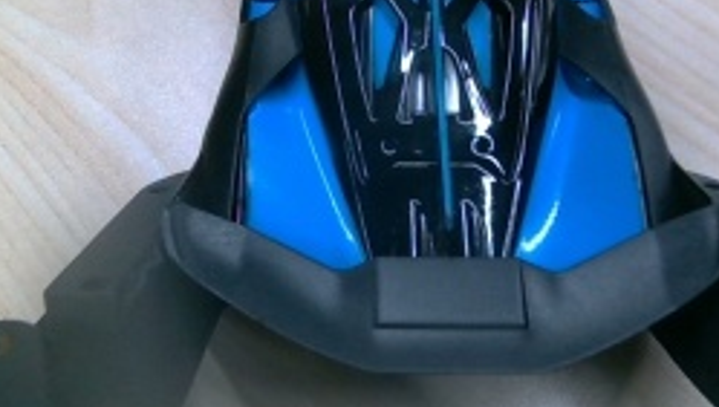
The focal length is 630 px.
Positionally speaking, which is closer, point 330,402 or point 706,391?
point 706,391

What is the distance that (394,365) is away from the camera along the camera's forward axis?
61 mm

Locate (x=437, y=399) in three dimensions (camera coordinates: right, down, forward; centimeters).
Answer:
(1.2, 3.0, 9.8)

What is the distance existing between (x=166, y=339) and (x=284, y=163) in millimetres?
25

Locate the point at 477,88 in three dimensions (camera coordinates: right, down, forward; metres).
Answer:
(0.015, -0.015, 0.078)

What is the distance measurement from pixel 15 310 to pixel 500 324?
85 mm

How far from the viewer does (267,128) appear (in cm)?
7.8

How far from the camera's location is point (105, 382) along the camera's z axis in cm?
6.6

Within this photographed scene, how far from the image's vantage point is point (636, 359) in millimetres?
100

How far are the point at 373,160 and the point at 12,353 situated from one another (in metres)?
0.042

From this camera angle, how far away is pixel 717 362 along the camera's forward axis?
7.4 cm

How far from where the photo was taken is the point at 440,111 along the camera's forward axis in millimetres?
76

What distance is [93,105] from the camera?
4.97 inches

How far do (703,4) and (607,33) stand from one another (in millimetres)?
66

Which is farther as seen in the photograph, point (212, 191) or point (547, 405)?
point (547, 405)

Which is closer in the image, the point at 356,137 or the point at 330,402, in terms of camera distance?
the point at 356,137

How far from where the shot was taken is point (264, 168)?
0.076 metres

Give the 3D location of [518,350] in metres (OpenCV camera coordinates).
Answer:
(0.015, 0.014, 0.061)

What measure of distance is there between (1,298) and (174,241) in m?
0.057

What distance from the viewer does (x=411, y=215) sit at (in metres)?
0.073
